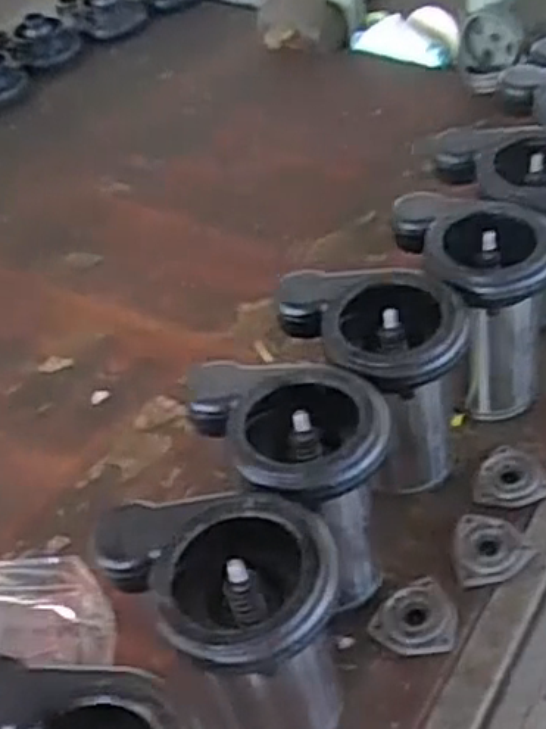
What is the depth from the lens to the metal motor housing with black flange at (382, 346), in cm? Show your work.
Opposite edges: (292, 272), (432, 488)
True span parallel to the image plane: about 23.2 cm
Apparent span = sqrt((432 - 292)^2 + (488 - 272)^2) = 257 px
Focal length: about 930 px
Depth = focal length * true span / apparent span = 930 * 23.2 / 257 = 84.0 cm
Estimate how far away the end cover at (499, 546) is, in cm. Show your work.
Opposite edges: (452, 552), (536, 552)
True span parallel to the image plane: about 7.2 cm
Apparent span = 536 - 452 = 84 px
Depth = focal length * true span / apparent span = 930 * 7.2 / 84 = 79.7 cm
